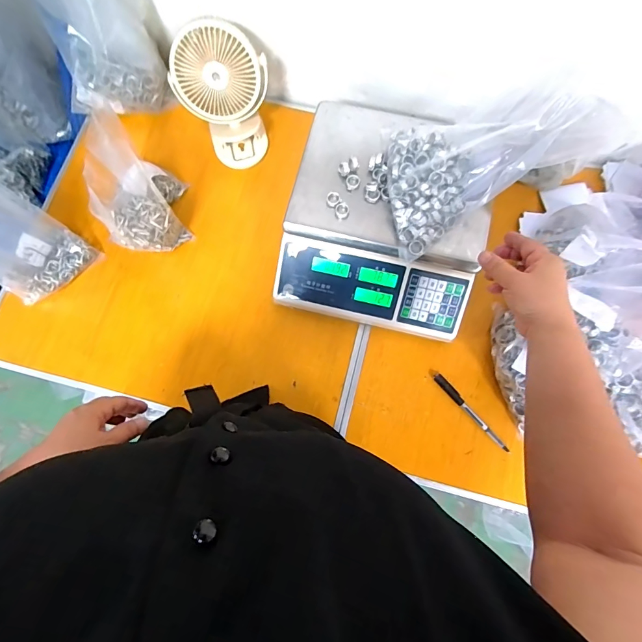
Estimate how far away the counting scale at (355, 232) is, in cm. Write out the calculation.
Opposite edges: (412, 115), (364, 323)
Actual span across the line of sight ≈ 33.4 cm
Span in pixels = √((412 - 364)² + (323 - 115)²) = 213 px
Focal length ≈ 370 px
Distance = focal length × actual span / span in pixels = 370 × 33.4 / 213 = 58.0 cm
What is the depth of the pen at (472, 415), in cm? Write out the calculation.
Opposite edges: (432, 371), (508, 452)
Actual span across the line of sight ≈ 17.0 cm
Span in pixels = √((508 - 432)² + (452 - 371)²) = 111 px
Distance = focal length × actual span / span in pixels = 370 × 17.0 / 111 = 56.7 cm
